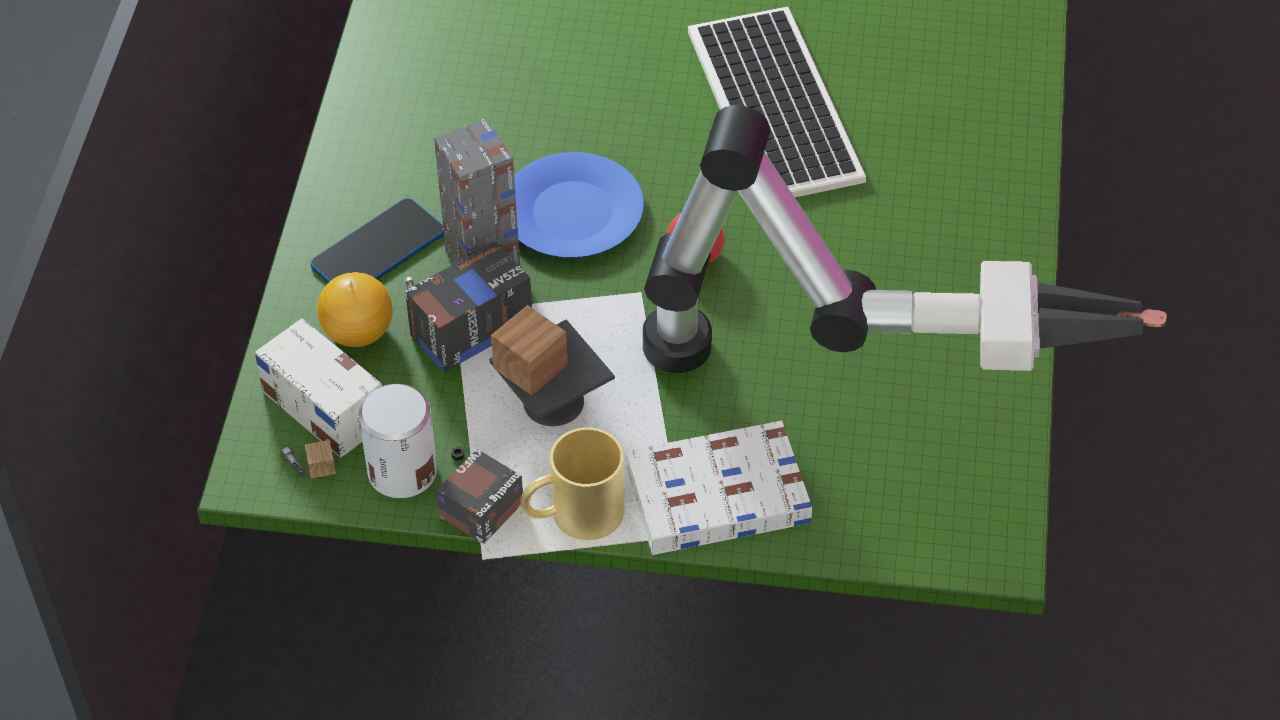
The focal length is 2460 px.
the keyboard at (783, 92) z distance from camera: 2.96 metres
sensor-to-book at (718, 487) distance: 2.57 metres
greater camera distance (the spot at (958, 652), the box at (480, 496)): the spot at (958, 652)
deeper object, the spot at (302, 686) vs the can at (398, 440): the spot at (302, 686)
